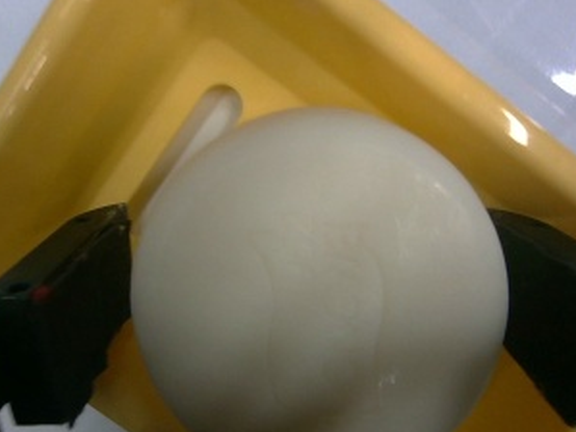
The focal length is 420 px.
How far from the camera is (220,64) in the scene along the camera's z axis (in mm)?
103

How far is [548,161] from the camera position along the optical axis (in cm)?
7.6

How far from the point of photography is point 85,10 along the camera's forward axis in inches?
2.80

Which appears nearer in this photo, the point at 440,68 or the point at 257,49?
the point at 440,68

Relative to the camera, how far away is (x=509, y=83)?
11.0 centimetres

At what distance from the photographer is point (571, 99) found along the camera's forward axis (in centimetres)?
11.1

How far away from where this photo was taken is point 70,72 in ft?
0.250

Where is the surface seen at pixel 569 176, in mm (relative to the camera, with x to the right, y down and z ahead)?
(50, -7, 76)

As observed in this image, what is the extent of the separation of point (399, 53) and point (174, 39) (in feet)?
0.180

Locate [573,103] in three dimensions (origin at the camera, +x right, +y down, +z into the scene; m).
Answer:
(0.073, -0.029, 0.111)

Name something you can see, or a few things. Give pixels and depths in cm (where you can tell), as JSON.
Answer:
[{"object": "clear lid", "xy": [573, 51]}, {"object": "white egg-shaped ball", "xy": [318, 216]}, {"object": "yellow tray", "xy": [18, 120], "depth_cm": 7.3}]

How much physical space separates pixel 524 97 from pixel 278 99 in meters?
0.064

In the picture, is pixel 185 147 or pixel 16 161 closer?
pixel 16 161

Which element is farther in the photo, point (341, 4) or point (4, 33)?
point (4, 33)

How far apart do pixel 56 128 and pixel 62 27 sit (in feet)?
0.069

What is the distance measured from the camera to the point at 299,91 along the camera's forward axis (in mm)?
103

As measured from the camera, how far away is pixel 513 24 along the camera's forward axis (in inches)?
4.26
